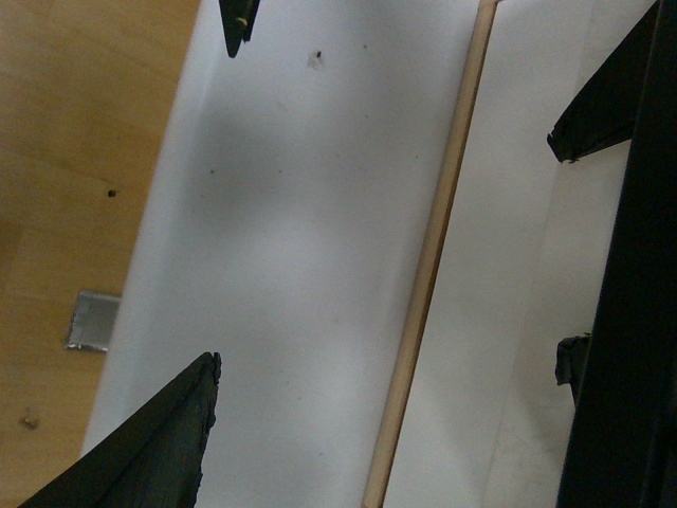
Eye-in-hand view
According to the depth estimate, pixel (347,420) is 25.1 centimeters from the camera.
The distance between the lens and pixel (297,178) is 22.3 centimeters.
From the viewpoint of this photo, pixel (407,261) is 26.9 centimeters away.
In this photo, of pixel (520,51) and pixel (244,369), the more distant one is pixel (520,51).
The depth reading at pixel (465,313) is 23.4 centimeters.
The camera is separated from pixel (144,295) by 18.5 centimeters.
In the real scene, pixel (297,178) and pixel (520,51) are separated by 15.5 centimeters, point to point.
